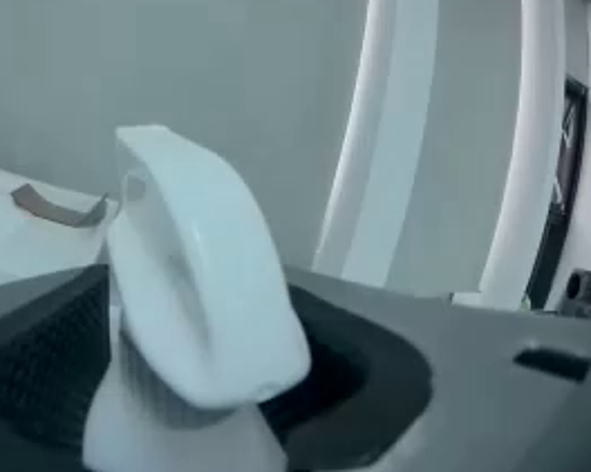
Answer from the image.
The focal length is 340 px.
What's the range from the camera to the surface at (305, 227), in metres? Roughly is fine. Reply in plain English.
1.4 meters or so.
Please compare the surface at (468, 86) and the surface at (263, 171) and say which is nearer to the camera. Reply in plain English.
Pretty sure it's the surface at (263, 171).
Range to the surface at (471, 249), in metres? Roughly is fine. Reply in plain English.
Maybe 1.9 meters.
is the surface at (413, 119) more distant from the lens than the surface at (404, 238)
no
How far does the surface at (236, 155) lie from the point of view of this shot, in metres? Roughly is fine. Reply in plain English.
Its depth is about 1.2 meters.
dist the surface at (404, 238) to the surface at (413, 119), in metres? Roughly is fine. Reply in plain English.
Estimated: 0.6 meters.
